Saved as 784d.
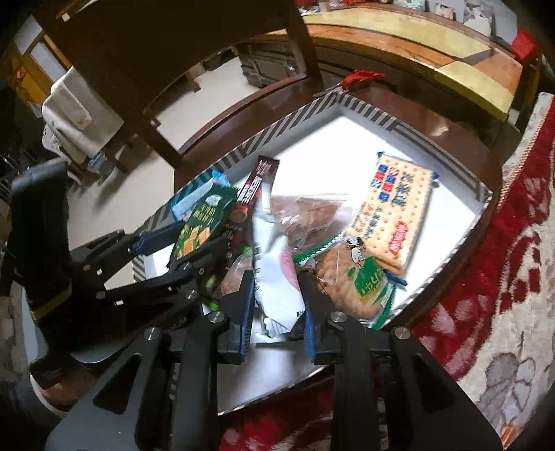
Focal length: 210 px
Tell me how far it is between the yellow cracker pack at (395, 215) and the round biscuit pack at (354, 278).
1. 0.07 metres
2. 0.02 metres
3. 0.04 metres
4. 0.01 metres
1
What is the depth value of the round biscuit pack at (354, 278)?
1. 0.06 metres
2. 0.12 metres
2
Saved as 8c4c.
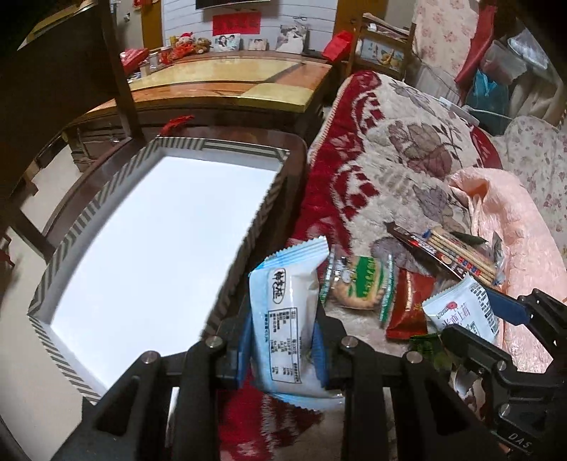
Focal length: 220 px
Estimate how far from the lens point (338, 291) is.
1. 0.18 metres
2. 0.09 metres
1
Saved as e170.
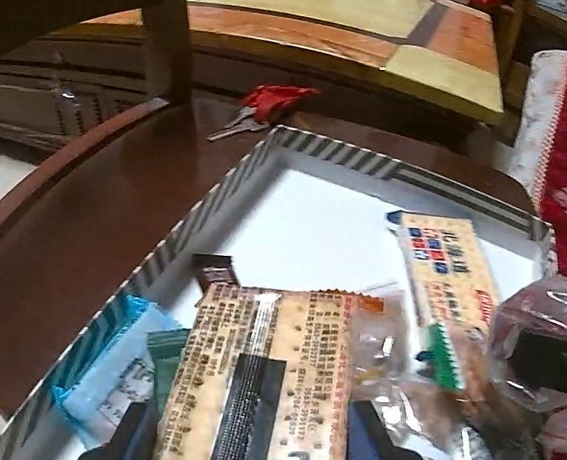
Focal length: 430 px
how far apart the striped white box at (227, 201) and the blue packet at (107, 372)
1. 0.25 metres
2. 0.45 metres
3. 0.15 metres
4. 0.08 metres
3
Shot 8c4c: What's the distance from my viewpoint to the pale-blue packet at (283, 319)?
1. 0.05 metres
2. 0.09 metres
2
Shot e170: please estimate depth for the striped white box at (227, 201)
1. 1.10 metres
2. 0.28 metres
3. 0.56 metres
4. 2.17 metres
2
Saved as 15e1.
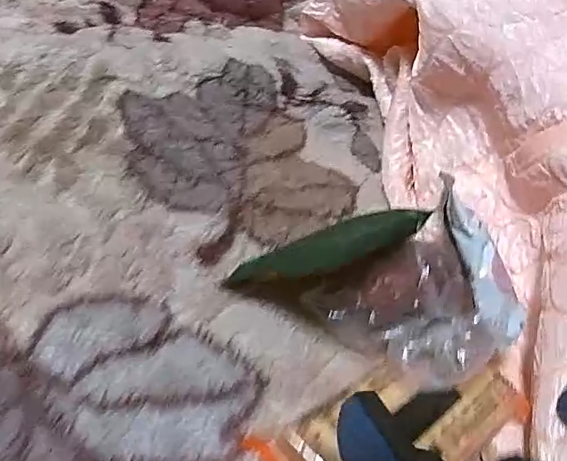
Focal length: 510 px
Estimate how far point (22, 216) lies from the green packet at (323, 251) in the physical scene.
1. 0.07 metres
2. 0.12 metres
2
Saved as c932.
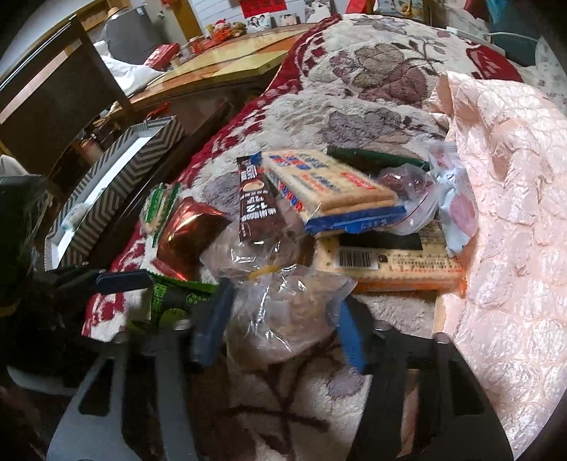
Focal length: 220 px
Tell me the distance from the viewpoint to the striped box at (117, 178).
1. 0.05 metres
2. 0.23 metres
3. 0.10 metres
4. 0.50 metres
2
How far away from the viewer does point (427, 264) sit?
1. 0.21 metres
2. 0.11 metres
2
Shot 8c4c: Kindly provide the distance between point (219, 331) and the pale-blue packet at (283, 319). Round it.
0.03 metres.
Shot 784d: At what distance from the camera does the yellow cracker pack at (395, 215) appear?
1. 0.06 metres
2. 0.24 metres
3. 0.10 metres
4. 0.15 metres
4
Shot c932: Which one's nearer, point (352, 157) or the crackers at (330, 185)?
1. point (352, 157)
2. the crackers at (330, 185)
2
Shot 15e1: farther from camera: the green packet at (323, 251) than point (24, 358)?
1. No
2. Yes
2
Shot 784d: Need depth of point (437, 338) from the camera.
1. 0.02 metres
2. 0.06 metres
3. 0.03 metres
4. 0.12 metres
4
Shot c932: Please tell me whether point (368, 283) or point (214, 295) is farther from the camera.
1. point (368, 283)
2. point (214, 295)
1
